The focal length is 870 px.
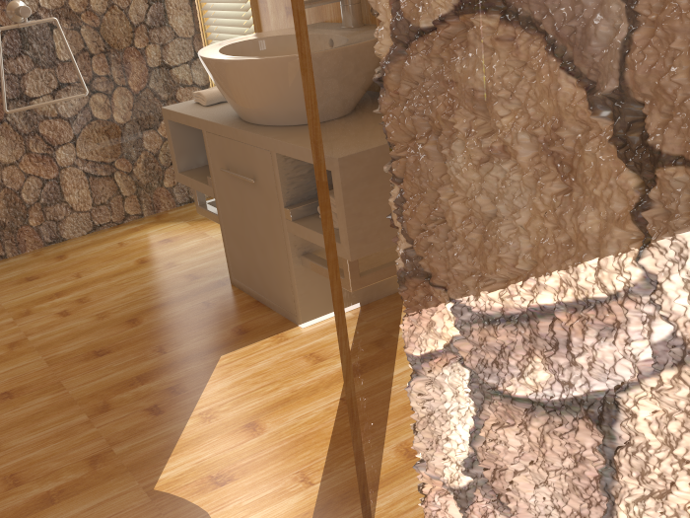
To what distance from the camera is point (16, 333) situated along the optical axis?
2.78m

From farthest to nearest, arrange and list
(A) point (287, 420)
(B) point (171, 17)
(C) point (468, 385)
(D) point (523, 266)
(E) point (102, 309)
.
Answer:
(B) point (171, 17) > (E) point (102, 309) > (A) point (287, 420) > (C) point (468, 385) > (D) point (523, 266)

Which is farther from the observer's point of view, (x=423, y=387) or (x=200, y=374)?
(x=200, y=374)

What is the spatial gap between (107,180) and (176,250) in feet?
1.76

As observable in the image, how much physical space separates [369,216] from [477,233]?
11cm

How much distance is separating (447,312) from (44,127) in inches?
126

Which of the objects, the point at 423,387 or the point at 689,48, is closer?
the point at 689,48

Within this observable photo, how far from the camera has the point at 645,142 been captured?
371 millimetres

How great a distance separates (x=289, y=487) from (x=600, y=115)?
1.58 metres

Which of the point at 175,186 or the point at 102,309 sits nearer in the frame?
the point at 102,309

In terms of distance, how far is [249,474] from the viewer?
6.26 feet

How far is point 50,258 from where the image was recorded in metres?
3.43

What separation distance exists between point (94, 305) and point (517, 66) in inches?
105

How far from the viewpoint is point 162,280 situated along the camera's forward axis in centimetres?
305

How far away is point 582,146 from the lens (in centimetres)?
40

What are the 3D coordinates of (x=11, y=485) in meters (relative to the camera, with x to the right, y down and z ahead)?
(-0.77, 0.52, 1.97)

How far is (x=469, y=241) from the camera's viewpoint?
1.61 feet

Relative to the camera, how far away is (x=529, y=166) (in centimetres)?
43

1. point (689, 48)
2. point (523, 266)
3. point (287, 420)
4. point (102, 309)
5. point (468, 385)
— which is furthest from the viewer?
point (102, 309)

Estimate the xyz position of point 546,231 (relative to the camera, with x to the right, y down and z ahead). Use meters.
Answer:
(0.10, -0.01, 0.44)

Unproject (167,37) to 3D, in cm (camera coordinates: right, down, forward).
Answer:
(-74, -92, 361)

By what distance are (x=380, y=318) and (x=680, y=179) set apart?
0.90 ft

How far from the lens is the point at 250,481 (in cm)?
188
